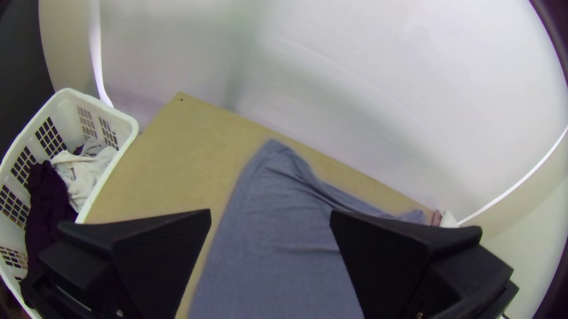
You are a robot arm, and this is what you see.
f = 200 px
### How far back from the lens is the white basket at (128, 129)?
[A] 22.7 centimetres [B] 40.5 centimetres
B

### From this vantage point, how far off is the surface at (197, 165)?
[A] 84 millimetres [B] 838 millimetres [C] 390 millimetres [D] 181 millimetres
C

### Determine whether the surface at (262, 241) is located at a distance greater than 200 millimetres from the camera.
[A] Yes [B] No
A

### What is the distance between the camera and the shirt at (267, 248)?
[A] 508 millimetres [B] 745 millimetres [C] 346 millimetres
C

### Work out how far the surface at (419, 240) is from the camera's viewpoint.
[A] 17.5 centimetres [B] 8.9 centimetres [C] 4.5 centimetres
C

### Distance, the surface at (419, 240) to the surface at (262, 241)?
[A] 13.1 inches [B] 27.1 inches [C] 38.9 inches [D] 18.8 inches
A

